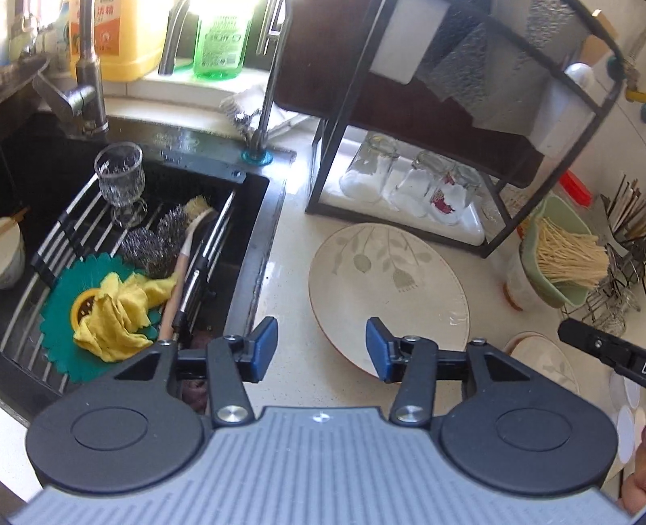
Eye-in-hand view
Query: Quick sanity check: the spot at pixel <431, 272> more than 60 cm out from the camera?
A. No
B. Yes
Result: A
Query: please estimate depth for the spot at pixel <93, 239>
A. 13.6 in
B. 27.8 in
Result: A
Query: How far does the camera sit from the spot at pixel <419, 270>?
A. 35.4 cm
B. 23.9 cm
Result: A
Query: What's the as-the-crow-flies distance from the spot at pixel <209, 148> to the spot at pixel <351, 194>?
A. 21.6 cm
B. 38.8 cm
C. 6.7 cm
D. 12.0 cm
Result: A
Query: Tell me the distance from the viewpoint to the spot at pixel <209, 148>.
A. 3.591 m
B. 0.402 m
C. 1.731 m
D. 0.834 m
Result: B
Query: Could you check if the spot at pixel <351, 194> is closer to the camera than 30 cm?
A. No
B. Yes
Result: A
